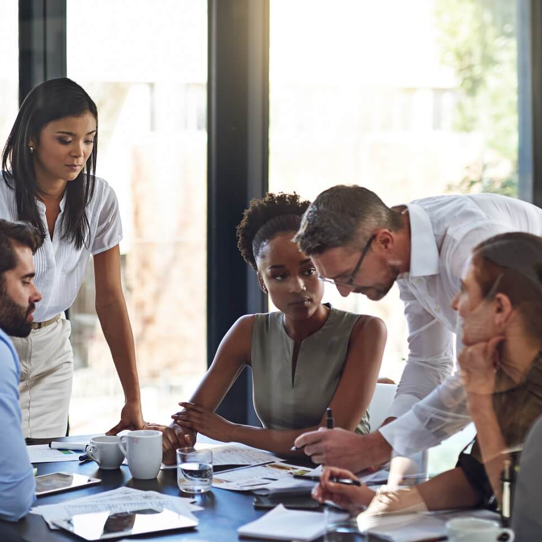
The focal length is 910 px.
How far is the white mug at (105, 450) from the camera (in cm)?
198.6
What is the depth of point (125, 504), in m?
1.705
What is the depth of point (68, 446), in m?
2.232
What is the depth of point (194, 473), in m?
1.779
